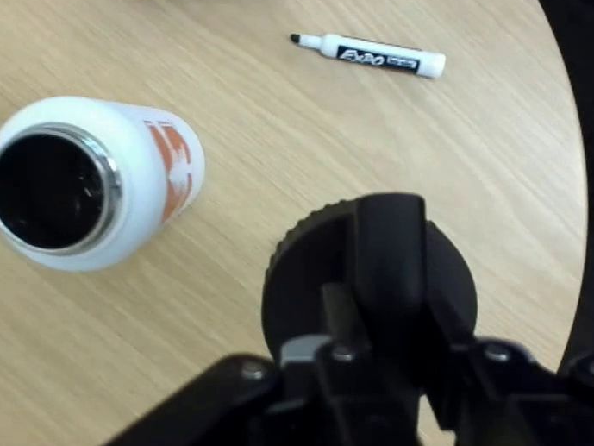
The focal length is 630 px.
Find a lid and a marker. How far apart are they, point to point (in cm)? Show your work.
Lid: pixel (304, 281), depth: about 19.4 cm
Marker: pixel (378, 56), depth: about 48.0 cm
Offset across the image: about 17.6 cm
Depth offset = 48.0 - 19.4 = 28.6 cm
Total distance = sqrt(offset across the image^2 + depth offset^2) = sqrt(17.6^2 + 28.6^2) = 33.6 cm
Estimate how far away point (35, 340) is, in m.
0.550
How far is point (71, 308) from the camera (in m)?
0.543
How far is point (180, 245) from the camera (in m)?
0.529
